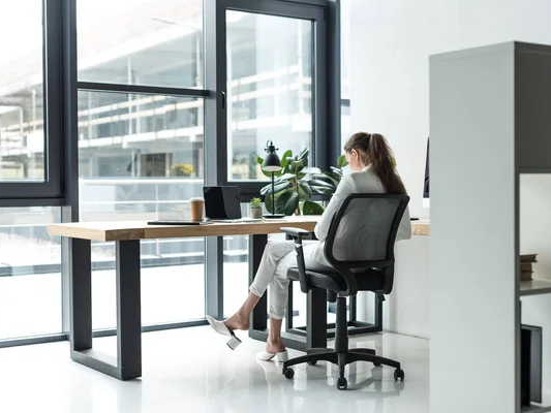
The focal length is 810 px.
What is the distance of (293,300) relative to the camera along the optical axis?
5.61 metres

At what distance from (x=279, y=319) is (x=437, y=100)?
2.06 meters

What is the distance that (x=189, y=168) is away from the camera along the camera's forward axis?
5.74 m

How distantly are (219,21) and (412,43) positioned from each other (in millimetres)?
1357

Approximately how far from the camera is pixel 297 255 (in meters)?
4.02

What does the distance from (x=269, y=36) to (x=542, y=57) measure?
3.60 m

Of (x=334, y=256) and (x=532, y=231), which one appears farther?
(x=334, y=256)

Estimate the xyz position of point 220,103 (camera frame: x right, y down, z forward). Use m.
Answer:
(-0.38, -0.72, 5.69)

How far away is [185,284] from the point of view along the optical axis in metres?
5.76

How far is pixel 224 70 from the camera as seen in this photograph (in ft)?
18.7

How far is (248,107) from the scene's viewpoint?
19.5 feet

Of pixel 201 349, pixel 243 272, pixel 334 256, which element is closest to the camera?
pixel 334 256

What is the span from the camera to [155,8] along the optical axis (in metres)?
5.58

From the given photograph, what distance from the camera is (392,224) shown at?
13.1ft

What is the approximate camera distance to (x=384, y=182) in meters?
3.98

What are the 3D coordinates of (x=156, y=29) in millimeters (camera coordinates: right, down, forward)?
(-817, -1218, 5589)

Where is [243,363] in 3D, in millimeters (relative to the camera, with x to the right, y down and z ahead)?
(-176, 868, 4477)

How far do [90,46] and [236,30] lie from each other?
3.60 feet

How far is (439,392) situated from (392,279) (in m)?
1.28

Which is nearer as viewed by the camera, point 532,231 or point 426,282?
point 532,231

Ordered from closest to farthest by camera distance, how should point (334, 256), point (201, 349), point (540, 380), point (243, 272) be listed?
point (540, 380) < point (334, 256) < point (201, 349) < point (243, 272)

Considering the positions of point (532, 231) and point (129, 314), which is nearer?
point (532, 231)

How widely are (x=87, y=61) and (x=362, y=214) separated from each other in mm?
2360
